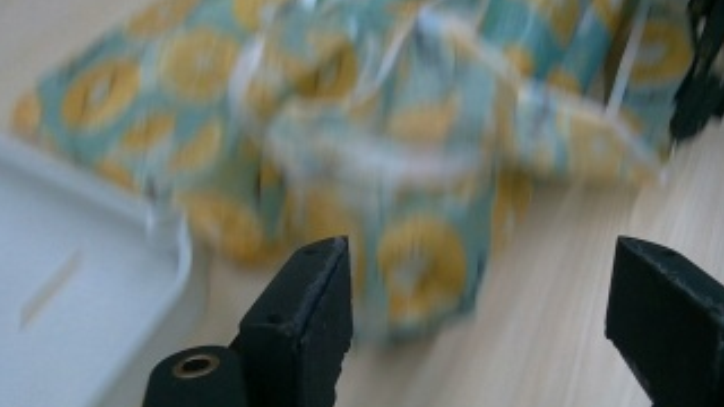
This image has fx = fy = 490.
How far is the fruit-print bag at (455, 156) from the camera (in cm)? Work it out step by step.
True size ≈ 32.3 cm
Endpoints: (73, 156), (664, 156)
Apparent size = 664 - 73 = 591 px
Depth = focal length × true size / apparent size = 490 × 32.3 / 591 = 26.8 cm
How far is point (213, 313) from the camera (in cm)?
23.0
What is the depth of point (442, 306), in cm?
22.3
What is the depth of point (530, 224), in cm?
26.9
